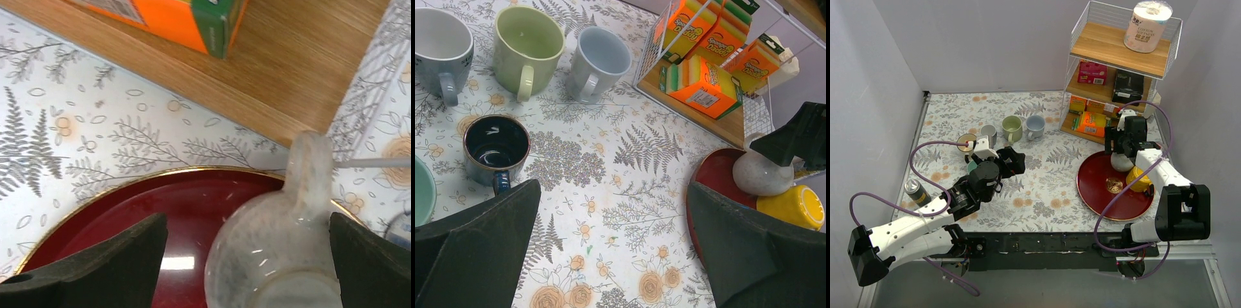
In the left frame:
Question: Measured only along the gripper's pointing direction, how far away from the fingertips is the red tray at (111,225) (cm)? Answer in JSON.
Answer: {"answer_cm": 3.8}

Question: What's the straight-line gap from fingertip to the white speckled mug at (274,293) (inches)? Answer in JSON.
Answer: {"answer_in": 1.4}

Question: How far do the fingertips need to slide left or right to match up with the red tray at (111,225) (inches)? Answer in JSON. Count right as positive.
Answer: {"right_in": -3.8}

